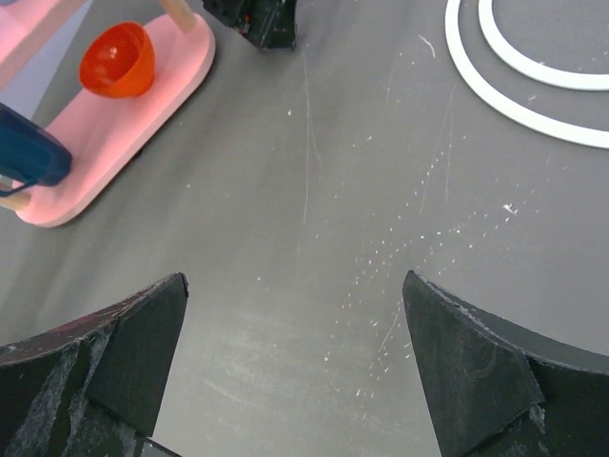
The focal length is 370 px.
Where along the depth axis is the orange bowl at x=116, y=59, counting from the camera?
about 51.6 centimetres

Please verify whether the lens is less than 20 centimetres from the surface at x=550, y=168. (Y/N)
N

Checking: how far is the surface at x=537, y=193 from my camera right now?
about 33.8 centimetres

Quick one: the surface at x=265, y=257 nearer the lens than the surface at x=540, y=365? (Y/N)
N

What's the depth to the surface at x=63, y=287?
about 50.3 centimetres

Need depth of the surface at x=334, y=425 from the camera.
about 33.3 centimetres

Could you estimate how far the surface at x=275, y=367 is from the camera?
about 36.9 centimetres

